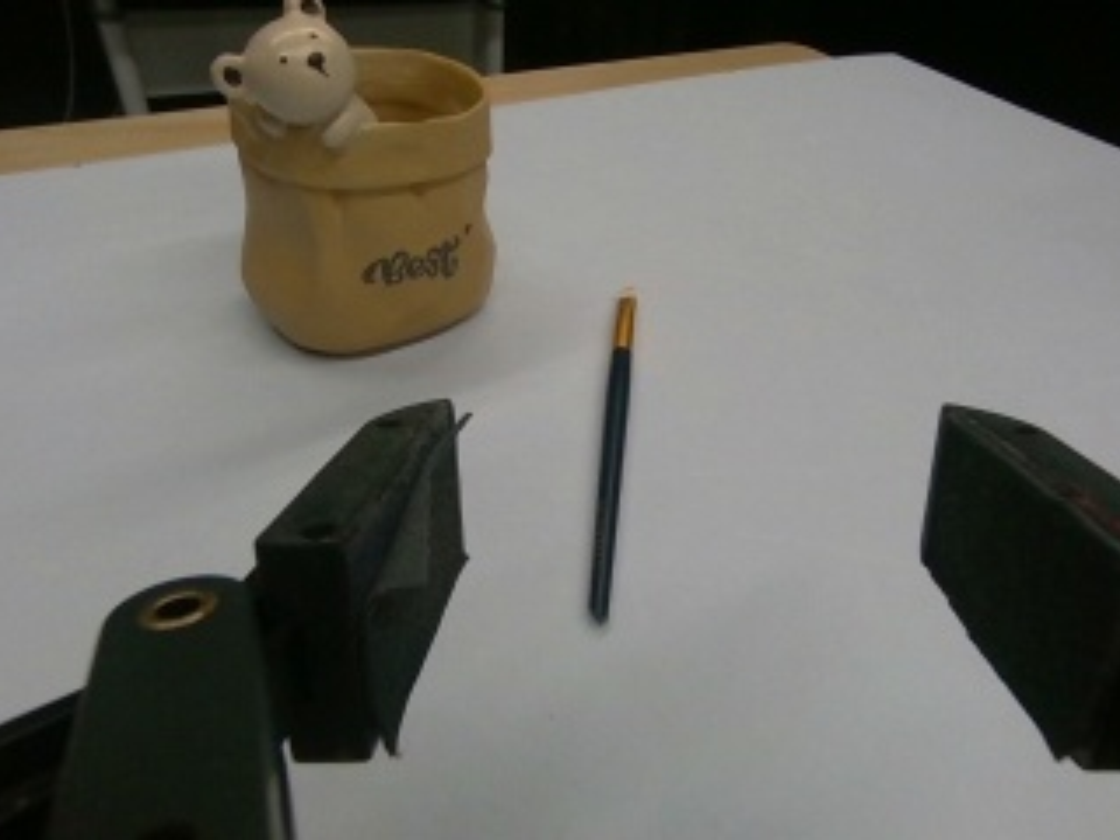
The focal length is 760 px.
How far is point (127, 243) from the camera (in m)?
0.287
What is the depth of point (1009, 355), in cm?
31.0
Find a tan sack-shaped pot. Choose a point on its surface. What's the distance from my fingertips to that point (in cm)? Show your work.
Where the fingertips would meet: pixel (689, 464), depth: about 11.2 cm
Tan sack-shaped pot: pixel (369, 246), depth: about 23.0 cm
Ahead = object depth - fingertip depth = 23.0 - 11.2 = 11.8 cm
Right of the fingertips: about -8.6 cm
Down from the fingertips: about -5.9 cm
Distance = sqrt(ahead^2 + right^2 + down^2) = sqrt(11.8^2 + (-8.6)^2 + (-5.9)^2) = 15.7 cm
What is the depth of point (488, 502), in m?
0.211
